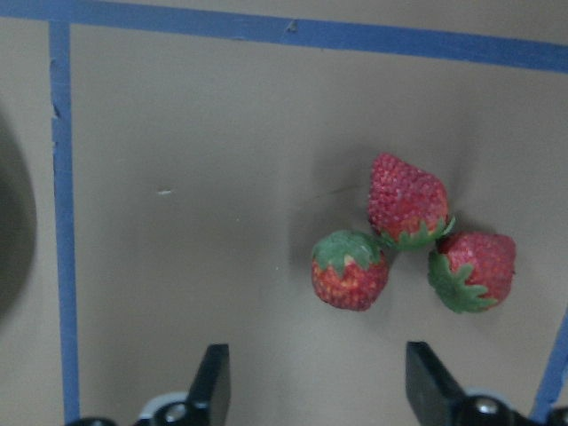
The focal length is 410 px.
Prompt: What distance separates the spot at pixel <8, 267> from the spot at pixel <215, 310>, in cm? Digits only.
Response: 11.0

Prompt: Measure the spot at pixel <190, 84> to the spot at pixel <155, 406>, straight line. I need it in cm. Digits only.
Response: 16.9

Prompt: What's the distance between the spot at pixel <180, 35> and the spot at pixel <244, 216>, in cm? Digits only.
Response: 8.1

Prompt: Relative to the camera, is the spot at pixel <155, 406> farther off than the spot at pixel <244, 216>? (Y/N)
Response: Y

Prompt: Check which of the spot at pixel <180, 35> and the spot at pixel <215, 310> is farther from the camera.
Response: spot at pixel <215, 310>

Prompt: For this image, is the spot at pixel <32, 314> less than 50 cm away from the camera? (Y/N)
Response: Y

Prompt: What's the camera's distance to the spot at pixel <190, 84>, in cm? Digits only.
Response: 17.5

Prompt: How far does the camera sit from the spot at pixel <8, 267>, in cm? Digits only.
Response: 21.1

